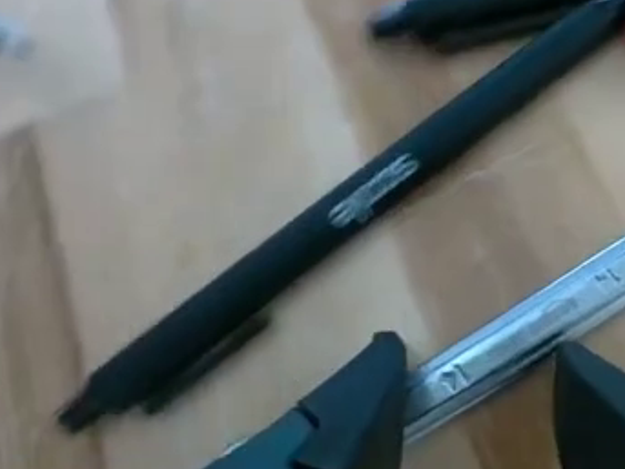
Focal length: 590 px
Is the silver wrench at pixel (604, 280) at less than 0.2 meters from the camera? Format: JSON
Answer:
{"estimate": true}
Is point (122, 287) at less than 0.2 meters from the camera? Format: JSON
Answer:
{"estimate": true}
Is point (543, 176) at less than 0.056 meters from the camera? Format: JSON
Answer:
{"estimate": false}
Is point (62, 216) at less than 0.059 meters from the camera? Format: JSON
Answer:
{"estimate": false}
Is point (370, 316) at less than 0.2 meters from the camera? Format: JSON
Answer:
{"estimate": true}
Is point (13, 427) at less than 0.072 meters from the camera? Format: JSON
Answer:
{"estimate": false}
